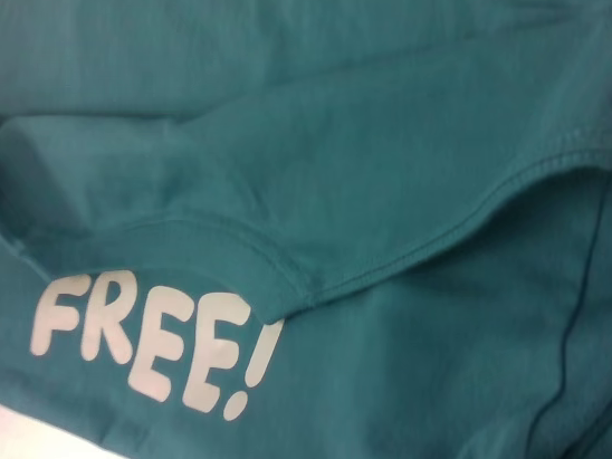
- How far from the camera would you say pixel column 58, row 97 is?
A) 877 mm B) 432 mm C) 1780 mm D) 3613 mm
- B
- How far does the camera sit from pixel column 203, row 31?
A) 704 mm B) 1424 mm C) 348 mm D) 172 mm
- C
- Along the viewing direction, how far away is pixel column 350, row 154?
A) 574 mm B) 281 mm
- B
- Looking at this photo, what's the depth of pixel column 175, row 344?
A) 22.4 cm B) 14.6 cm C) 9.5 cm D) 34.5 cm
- D
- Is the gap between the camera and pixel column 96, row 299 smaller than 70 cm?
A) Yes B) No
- A
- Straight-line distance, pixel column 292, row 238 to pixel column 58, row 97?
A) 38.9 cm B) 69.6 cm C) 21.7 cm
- C
